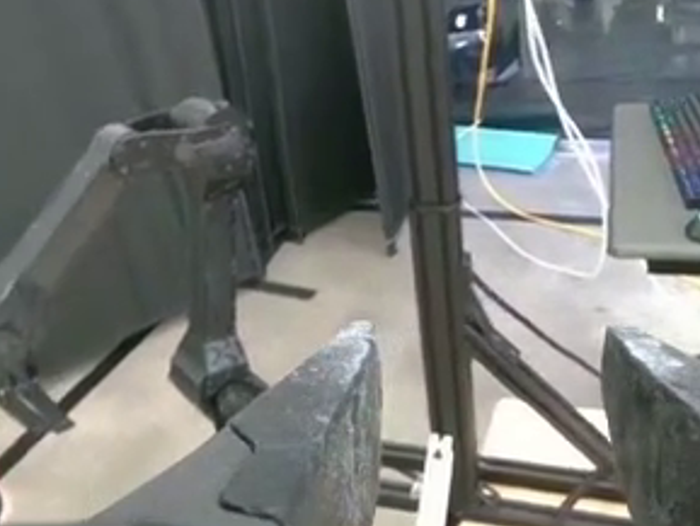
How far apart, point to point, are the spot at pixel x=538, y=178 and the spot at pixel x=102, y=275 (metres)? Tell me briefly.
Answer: Looks like 1.84 m.
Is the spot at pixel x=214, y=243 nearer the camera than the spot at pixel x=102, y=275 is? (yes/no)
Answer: Yes.
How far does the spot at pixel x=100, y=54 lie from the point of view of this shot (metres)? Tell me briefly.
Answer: Approximately 2.20 m.
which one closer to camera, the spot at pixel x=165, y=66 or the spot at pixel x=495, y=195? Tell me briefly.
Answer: Closer: the spot at pixel x=165, y=66
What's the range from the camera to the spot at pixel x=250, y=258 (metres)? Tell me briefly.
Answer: Somewhere near 2.91 m.
